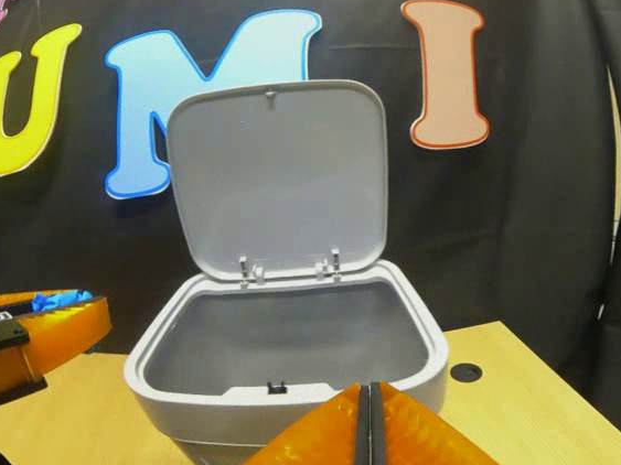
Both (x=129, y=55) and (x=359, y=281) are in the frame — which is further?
(x=129, y=55)

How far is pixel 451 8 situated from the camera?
0.430m

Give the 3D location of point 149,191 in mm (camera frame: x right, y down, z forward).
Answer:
(-240, -68, 479)

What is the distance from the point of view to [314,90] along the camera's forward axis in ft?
0.848

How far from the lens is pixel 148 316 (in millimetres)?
555

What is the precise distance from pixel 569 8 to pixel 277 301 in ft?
2.473

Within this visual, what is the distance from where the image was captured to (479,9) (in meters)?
0.435

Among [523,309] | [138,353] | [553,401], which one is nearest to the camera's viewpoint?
[138,353]

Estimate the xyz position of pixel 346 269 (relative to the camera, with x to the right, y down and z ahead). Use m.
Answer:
(0.033, 0.039, 0.321)

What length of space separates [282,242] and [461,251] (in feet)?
1.221

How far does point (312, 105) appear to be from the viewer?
0.865 ft

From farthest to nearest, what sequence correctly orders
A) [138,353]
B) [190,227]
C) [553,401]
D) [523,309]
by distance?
[523,309] > [553,401] > [190,227] > [138,353]

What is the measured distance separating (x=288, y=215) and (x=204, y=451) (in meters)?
0.221

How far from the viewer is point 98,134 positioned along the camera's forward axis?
0.459 m

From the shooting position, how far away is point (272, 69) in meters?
0.440

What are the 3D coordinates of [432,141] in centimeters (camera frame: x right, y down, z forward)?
(18.1, -15.8, 49.2)

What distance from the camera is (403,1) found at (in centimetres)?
42.9

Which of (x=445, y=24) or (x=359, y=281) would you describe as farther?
(x=445, y=24)

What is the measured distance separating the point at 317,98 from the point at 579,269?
0.609 metres

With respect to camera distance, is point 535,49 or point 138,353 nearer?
point 138,353

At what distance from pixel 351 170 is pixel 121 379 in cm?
58.0

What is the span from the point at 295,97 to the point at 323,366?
311mm

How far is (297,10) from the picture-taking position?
0.427 meters
